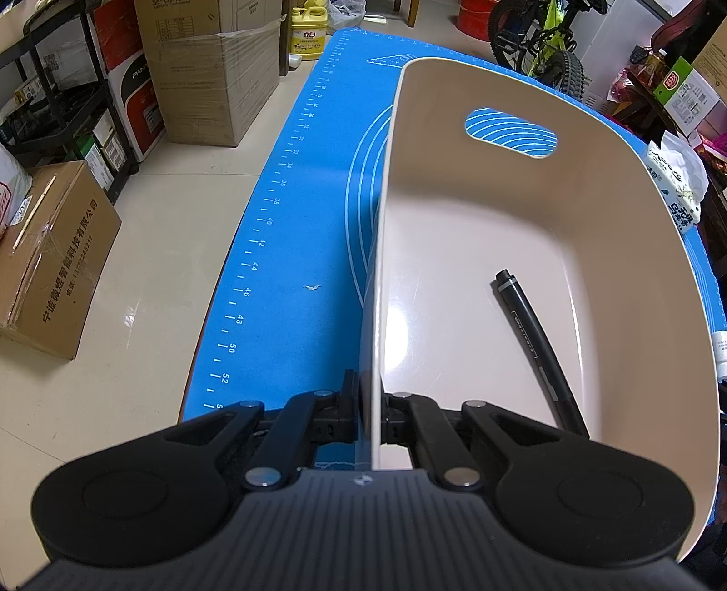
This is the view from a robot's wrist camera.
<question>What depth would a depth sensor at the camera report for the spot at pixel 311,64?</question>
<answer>1121 millimetres</answer>
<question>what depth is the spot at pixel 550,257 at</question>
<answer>271 millimetres</answer>
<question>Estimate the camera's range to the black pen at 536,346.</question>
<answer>222 millimetres</answer>
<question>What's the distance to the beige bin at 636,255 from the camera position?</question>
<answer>195 millimetres</answer>
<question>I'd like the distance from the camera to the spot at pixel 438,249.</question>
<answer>257 millimetres</answer>
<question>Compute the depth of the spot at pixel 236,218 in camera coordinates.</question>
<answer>783 millimetres</answer>
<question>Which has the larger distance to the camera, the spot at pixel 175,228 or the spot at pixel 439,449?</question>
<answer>the spot at pixel 175,228</answer>
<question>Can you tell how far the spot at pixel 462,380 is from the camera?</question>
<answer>217 millimetres</answer>
